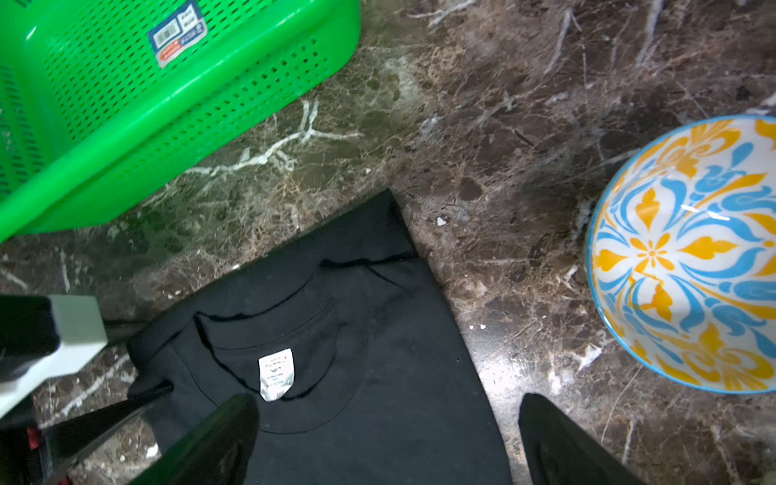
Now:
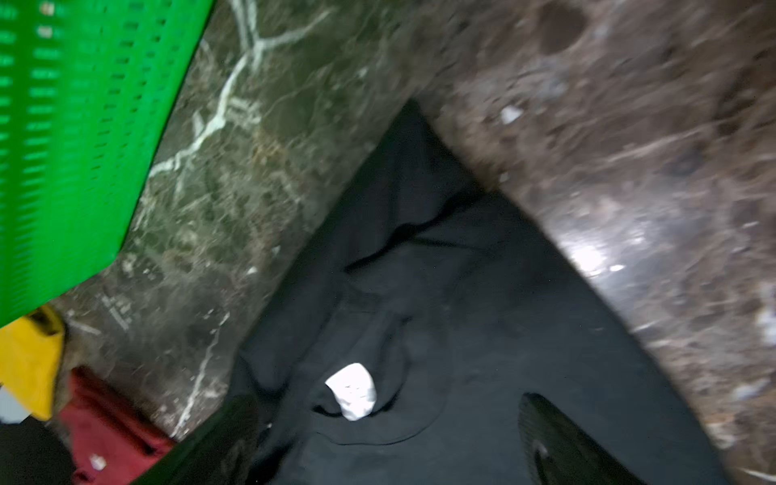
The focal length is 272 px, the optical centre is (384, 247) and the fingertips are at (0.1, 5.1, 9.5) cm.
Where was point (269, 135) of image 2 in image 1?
[295, 180]
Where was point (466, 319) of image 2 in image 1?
[384, 332]
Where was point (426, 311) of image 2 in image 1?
[359, 321]
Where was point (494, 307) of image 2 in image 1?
[403, 328]
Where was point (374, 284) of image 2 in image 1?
[334, 285]
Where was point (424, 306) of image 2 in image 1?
[359, 317]
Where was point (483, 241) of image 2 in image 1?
[408, 284]
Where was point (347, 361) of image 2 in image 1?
[285, 345]
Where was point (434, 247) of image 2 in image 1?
[377, 277]
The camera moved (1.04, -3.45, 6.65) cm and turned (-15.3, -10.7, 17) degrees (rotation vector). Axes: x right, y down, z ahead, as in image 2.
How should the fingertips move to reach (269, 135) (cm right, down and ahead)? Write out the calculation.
Match in image 1: (295, 180)
Lens distortion: small
Without the rotation = (295, 180) rotated by (15.3, 10.7, -17) degrees = (316, 126)
Parallax in x = 316 - 269 = 47 px
Pixels from centre = 316 - 384 = -68 px
Depth = (focal length * move right - pixels from centre * move ahead) / parallax = (272 * 1.04 - (-68) * 6.65) / 47 = (282.88 - (-452.2)) / 47 = 735.08 / 47 = 15.6 cm
Right of the camera ~ -6.6 cm
Down from the camera ~ -6.0 cm
Offset = (right, down, depth) - fingertips = (-6.6, -6.0, 15.6) - (0.1, 5.1, 9.5) = (-6.7, -11.1, 6.1) cm
Is that point where the fingertips would close? no
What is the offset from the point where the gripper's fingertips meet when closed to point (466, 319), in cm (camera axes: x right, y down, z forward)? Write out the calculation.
Match in image 1: (384, 332)
Lens distortion: small
Without the rotation = (384, 332) rotated by (15.3, 10.7, -17) degrees = (448, 248)
Parallax in y = 248 - 319 = -71 px
Pixels from centre = 248 - 247 = 1 px
Depth = (focal length * move down - pixels from centre * move ahead) / parallax = (272 * (-3.45) - 1 * 6.65) / (-71) = (-938.4 - 6.65) / (-71) = -945.05 / (-71) = 13.3 cm
Right of the camera ~ 4.0 cm
Down from the camera ~ 3.3 cm
Offset = (right, down, depth) - fingertips = (4.0, 3.3, 13.3) - (0.1, 5.1, 9.5) = (3.9, -1.8, 3.8) cm
Is that point where the fingertips would close? no
